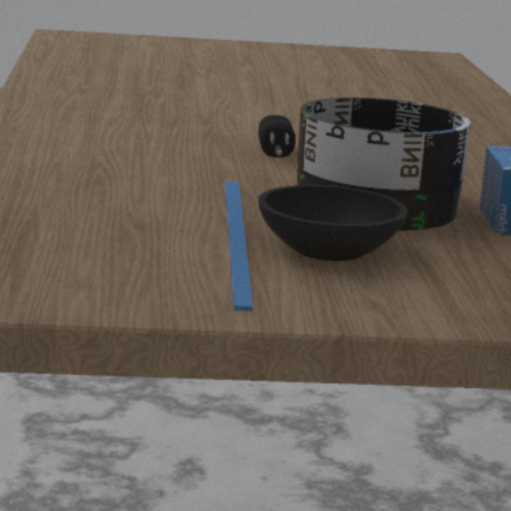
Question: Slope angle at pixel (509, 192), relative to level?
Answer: 90°

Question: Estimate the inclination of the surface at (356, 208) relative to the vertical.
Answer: 33°

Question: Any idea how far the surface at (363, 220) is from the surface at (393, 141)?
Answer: 2.5 inches

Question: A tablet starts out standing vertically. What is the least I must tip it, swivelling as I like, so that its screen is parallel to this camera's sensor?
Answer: 18°

